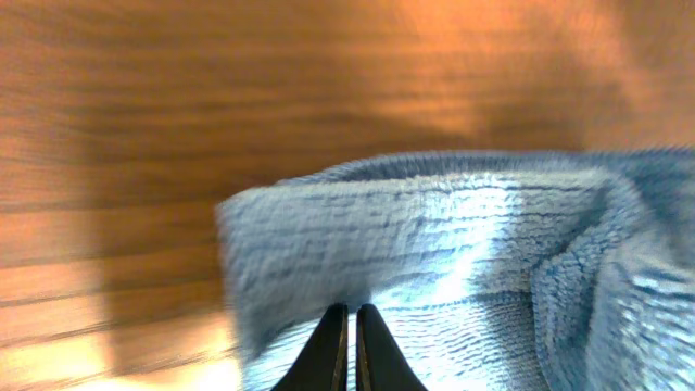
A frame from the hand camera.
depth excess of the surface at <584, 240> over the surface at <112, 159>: 3 cm
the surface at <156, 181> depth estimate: 9 cm
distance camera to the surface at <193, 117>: 9 cm
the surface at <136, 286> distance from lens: 9 cm
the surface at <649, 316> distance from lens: 10 cm
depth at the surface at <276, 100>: 10 cm
